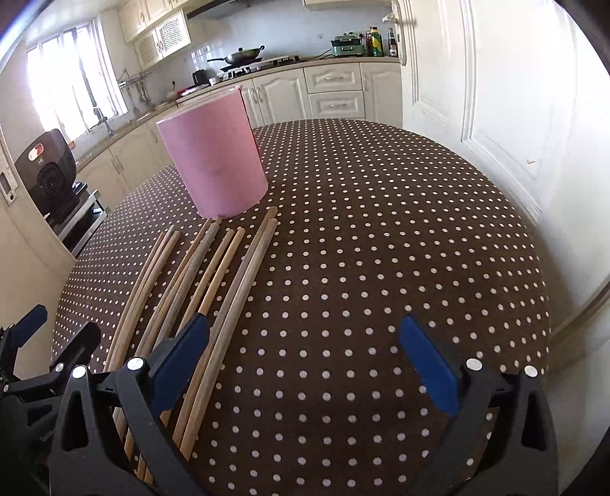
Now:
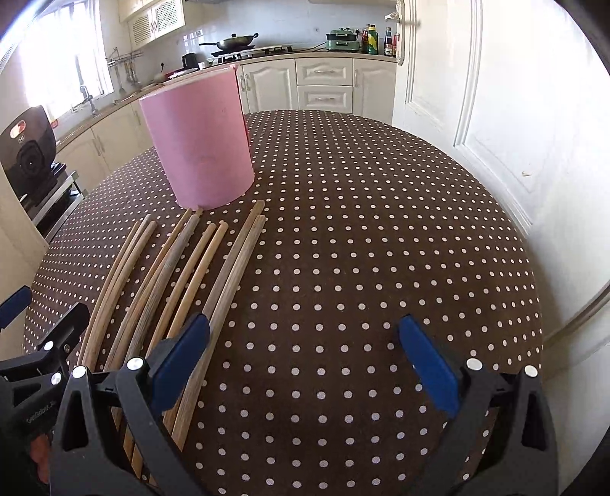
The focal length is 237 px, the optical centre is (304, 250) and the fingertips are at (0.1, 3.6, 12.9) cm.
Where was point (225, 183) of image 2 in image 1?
[240, 193]
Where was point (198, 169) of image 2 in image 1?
[214, 182]
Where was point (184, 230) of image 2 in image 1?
[205, 237]
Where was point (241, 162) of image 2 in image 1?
[253, 173]
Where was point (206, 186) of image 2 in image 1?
[223, 197]
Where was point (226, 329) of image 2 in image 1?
[243, 319]
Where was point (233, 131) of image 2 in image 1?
[244, 146]
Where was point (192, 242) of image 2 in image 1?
[213, 248]
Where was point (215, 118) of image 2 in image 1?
[226, 134]
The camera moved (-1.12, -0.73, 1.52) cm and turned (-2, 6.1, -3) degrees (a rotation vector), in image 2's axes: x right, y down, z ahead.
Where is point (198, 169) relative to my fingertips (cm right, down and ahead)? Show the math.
Same point in image 1: (214, 182)
Lens distortion: too large to triangulate
Estimated depth ≈ 16.0 cm
Right of the camera ≈ -8.0 cm
Down from the camera ≈ -6.1 cm
From the fingertips = (right, down, depth) − fingertips = (-8.0, -6.1, 16.0) − (0.1, 3.6, 12.9) = (-8.1, -9.7, 3.1) cm
Between the fingers? no
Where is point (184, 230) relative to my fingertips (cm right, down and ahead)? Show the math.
Same point in image 1: (205, 237)
Lens distortion: small
Without the rotation = (205, 237) rotated by (2, -6.1, 3) degrees = (175, 222)
Disparity in x = 175 − 184 = -9 px, too small to triangulate
Estimated depth ≈ 16.0 cm
Right of the camera ≈ -8.9 cm
Down from the camera ≈ -1.4 cm
From the fingertips = (right, down, depth) − fingertips = (-8.9, -1.4, 16.0) − (0.1, 3.6, 12.9) = (-9.0, -5.0, 3.1) cm
Between the fingers? no
